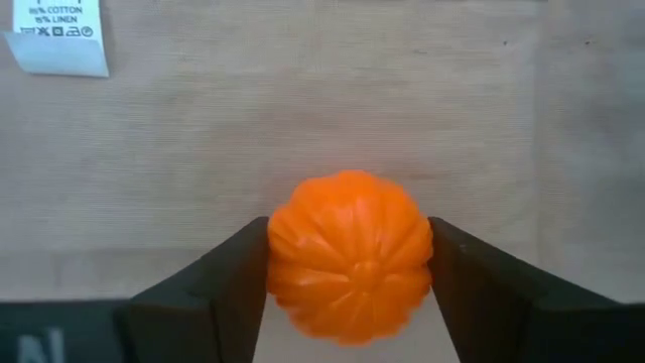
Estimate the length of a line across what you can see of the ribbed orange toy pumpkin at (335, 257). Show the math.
True span ≈ 4.3 cm
Opposite edges: (271, 256), (428, 259)
Apparent span = √((428 − 271)² + (259 − 256)²) = 157 px
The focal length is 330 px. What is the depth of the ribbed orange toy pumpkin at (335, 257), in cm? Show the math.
Distance = focal length × true span ÷ apparent span = 330 × 4.3 ÷ 157 = 9.0 cm
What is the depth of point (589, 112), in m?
0.12
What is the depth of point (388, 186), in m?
0.10
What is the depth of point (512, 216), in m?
0.12
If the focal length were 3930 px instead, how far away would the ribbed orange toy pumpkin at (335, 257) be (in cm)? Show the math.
Distance = focal length × true span ÷ apparent span = 3930 × 4.3 ÷ 157 = 107.6 cm
